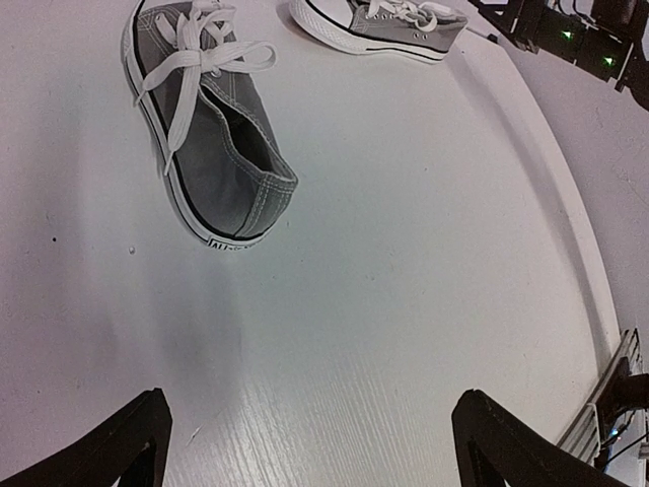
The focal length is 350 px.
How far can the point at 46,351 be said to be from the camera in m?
0.150

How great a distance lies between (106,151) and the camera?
0.203 m

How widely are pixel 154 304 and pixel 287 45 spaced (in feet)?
0.900

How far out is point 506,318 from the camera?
0.327 m

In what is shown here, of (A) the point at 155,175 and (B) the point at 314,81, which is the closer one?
(A) the point at 155,175

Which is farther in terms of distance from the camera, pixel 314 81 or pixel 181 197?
pixel 314 81

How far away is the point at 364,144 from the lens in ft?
1.017

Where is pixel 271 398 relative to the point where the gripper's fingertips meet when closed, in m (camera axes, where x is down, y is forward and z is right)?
(0.050, 0.108, -0.029)

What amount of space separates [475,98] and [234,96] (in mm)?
409

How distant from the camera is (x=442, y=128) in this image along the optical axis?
0.382 meters

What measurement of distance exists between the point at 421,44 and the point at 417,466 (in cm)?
45.9

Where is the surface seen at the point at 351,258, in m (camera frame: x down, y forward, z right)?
(0.016, 0.262, 0.027)

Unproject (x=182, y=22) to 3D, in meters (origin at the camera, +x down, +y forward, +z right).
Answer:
(-0.142, 0.187, -0.089)

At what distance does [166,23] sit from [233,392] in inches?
10.19

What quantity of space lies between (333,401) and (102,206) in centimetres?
20.0

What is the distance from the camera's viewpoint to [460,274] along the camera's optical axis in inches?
12.34

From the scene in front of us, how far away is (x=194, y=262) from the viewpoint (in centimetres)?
20.9

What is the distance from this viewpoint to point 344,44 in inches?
13.05

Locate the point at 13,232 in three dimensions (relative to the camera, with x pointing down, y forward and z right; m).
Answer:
(-0.003, 0.159, -0.189)

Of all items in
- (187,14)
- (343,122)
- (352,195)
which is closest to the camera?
(187,14)

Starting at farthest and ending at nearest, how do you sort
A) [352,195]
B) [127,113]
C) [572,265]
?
1. [572,265]
2. [352,195]
3. [127,113]

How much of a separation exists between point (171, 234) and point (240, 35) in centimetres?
21.3

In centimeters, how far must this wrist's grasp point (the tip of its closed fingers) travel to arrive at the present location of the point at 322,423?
13.8

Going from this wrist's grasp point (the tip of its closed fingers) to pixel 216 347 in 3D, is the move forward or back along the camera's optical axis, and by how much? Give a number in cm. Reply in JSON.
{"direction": "forward", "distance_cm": 10.5}

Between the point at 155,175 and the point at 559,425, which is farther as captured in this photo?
the point at 559,425

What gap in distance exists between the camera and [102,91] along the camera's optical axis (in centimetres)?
21.3

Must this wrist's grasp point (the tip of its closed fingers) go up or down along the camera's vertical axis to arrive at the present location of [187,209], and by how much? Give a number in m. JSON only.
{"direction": "up", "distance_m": 0.068}
